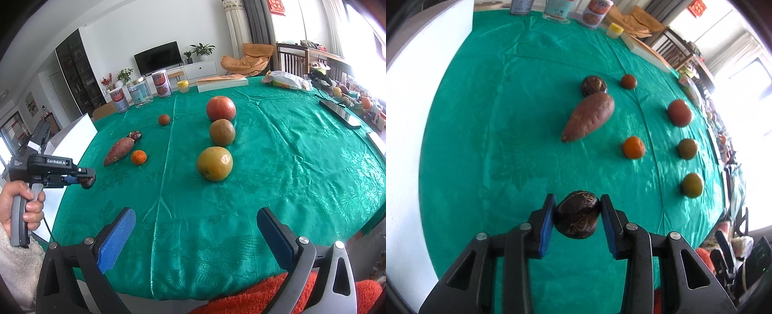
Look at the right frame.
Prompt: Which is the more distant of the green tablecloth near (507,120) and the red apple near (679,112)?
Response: The red apple.

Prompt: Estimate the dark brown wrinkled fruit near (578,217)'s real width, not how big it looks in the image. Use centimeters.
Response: 3.2 centimeters.

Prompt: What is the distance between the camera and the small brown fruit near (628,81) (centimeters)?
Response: 23.4 centimeters.

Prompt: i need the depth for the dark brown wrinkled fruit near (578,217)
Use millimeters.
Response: 100 millimeters.

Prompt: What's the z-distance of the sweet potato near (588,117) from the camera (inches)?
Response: 5.9 inches.

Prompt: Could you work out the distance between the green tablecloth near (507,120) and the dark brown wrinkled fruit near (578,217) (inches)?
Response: 4.8 inches.

